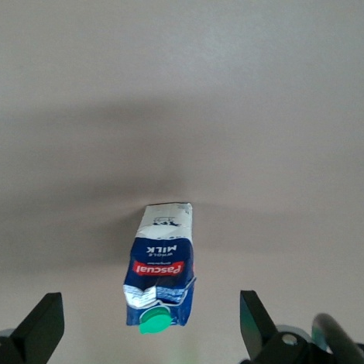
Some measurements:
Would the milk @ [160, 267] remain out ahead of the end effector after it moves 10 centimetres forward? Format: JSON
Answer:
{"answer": true}
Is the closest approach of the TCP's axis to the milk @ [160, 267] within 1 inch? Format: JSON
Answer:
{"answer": false}
